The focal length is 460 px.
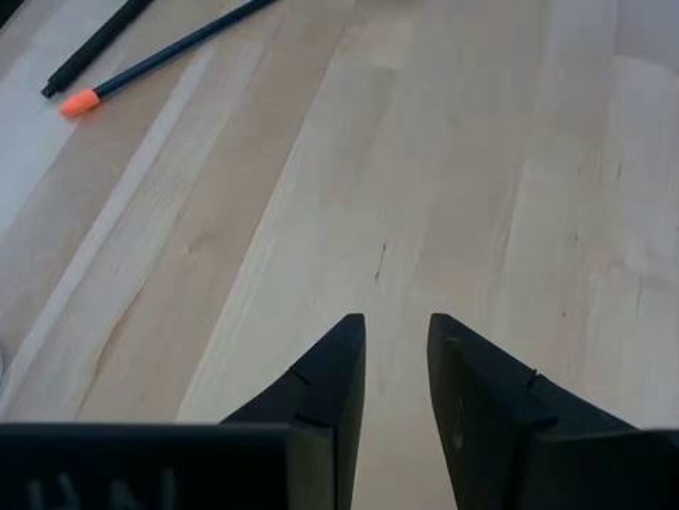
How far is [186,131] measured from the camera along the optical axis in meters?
0.300

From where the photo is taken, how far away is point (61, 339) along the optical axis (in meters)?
0.247

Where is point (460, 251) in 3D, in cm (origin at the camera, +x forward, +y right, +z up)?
(25.7, 6.9, 0.2)

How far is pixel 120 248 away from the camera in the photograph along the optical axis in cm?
26.7

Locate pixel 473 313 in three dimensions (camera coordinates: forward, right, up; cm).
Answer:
(24.2, 7.2, -3.1)

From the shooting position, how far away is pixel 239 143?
0.966 feet

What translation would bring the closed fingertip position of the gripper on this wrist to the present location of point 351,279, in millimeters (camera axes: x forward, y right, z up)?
(145, -7, 6)

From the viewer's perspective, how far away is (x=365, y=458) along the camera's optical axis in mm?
216

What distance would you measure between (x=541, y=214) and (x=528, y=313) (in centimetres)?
6.3

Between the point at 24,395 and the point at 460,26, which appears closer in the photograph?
the point at 24,395

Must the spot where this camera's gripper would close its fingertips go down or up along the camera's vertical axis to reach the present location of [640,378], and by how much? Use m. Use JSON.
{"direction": "down", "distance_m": 0.043}

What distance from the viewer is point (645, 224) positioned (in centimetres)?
25.9

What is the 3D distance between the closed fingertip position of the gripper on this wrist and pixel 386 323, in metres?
0.135

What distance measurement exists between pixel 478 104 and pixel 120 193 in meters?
0.234

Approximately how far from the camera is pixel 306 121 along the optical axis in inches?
11.80

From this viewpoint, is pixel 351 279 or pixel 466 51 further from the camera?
pixel 466 51

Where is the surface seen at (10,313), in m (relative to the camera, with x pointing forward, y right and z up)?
(0.254, -0.179, -0.032)

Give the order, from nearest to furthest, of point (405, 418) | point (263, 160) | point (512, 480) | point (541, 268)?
point (512, 480), point (405, 418), point (541, 268), point (263, 160)

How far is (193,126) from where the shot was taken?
30.1cm

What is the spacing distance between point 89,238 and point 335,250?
144mm

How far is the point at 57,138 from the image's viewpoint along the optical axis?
0.302 m

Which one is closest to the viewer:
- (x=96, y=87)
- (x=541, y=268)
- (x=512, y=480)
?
(x=512, y=480)

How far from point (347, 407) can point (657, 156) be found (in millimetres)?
300

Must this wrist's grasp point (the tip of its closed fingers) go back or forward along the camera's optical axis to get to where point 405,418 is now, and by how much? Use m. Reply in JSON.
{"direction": "forward", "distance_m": 0.114}

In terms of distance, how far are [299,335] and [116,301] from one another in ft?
0.338

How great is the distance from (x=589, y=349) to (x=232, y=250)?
0.657 feet
